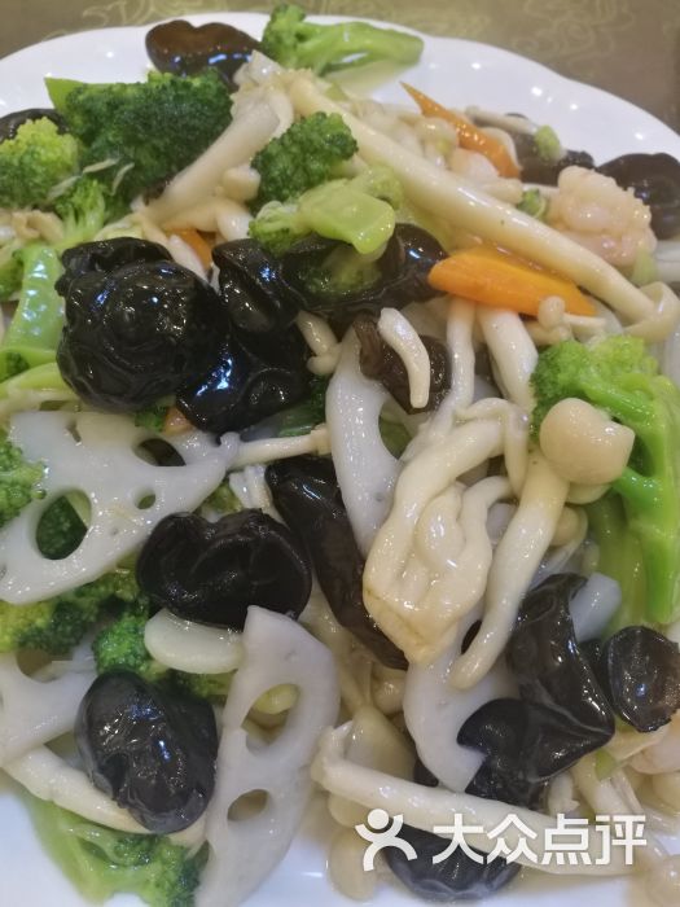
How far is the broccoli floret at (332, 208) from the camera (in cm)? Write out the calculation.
Endpoints: (255, 215), (393, 233)
Physical size ≈ 4.2 cm
Size in pixels = sqrt((393 - 255)^2 + (233 - 215)^2) = 139 px
Focal length ≈ 710 px
Distance = focal length * physical size / size in pixels = 710 * 4.2 / 139 = 21.5 cm
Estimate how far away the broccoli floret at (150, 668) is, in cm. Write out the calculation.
Endpoints: (98, 632), (235, 669)
Physical size ≈ 3.5 cm
Size in pixels = sqrt((235 - 98)^2 + (669 - 632)^2) = 142 px
Distance = focal length * physical size / size in pixels = 710 * 3.5 / 142 = 17.5 cm
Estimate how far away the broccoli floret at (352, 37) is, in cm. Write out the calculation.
Endpoints: (264, 30), (416, 63)
Physical size ≈ 6.0 cm
Size in pixels = sqrt((416 - 264)^2 + (63 - 30)^2) = 156 px
Distance = focal length * physical size / size in pixels = 710 * 6.0 / 156 = 27.3 cm
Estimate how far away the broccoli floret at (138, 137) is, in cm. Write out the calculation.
Endpoints: (56, 108), (230, 108)
Physical size ≈ 5.9 cm
Size in pixels = 230 - 56 = 174 px
Distance = focal length * physical size / size in pixels = 710 * 5.9 / 174 = 24.1 cm
